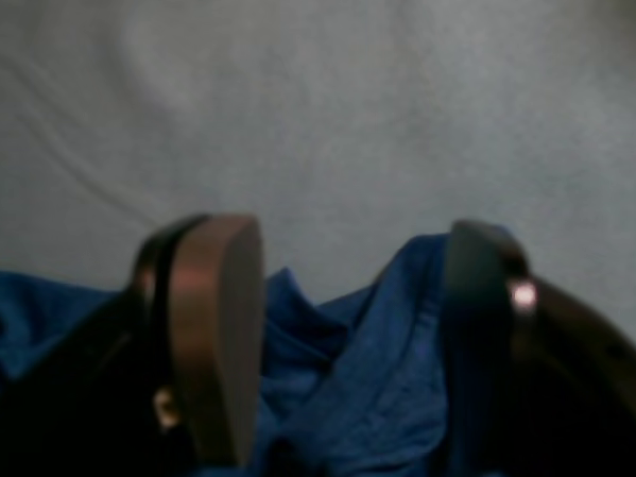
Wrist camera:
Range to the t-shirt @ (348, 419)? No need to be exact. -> ~7 inches
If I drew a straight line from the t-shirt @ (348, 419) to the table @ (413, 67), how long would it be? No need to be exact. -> ~5 inches
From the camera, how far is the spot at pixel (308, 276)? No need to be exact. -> ~9 inches
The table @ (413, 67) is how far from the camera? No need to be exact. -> ~9 inches
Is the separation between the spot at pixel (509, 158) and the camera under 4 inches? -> No
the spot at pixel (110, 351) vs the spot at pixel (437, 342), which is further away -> The spot at pixel (437, 342)
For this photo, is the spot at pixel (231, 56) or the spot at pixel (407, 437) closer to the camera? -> The spot at pixel (407, 437)
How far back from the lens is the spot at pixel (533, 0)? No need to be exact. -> ~9 inches
